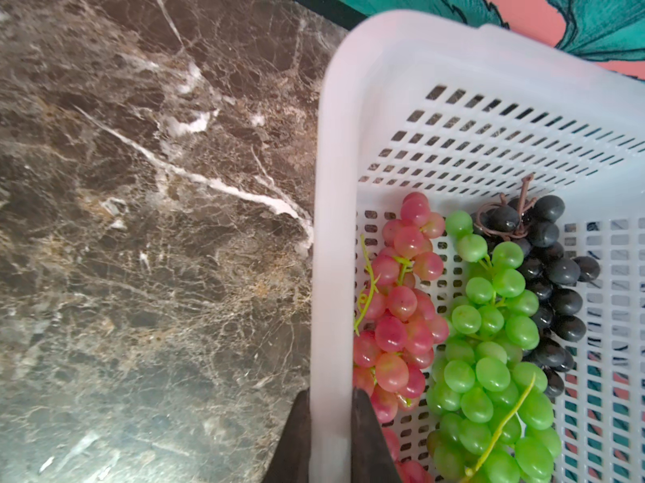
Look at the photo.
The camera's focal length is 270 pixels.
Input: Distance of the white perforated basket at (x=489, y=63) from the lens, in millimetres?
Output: I'd say 100 mm.
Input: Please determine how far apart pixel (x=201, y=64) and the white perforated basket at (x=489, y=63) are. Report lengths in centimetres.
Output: Looks like 16.1 cm.
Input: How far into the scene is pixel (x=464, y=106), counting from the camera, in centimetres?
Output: The depth is 11.8 cm.
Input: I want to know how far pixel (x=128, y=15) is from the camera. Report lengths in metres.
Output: Close to 0.162 m.
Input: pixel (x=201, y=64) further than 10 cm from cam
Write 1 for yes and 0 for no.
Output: 1
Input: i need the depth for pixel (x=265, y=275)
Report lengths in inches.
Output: Around 7.1 in.
